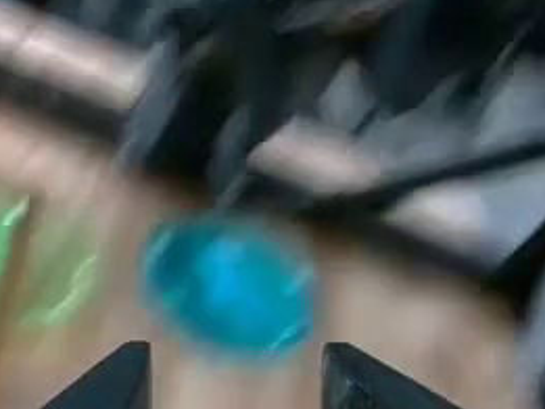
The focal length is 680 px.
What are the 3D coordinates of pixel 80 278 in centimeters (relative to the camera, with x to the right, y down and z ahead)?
(-15.1, 5.8, 51.5)

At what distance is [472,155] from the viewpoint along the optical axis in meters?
0.679

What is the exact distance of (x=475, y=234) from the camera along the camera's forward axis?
31.50 inches

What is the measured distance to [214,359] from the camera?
1.685 feet

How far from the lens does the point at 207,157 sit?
2.192 feet

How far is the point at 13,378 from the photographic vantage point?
1.385ft

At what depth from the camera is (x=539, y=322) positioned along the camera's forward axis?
0.682 m

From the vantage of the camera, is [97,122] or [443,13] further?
[97,122]

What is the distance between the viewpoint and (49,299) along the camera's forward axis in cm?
48.7

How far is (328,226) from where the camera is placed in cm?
70.4

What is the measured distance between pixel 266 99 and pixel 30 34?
0.535m

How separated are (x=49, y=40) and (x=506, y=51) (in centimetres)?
58.0

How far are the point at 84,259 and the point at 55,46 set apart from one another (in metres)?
0.324

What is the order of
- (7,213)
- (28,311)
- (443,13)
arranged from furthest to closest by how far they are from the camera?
(7,213) → (28,311) → (443,13)

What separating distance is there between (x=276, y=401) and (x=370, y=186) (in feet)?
0.853

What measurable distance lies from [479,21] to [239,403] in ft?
1.038

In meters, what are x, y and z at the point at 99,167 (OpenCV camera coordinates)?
(-0.166, -0.035, 0.635)

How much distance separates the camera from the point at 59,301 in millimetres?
489

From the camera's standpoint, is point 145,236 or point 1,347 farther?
point 145,236

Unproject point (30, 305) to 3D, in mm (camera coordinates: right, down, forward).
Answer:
(-178, 74, 474)

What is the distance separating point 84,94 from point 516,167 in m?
0.428

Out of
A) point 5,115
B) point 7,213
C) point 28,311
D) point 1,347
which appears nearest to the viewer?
point 1,347

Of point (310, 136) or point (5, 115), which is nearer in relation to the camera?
point (5, 115)
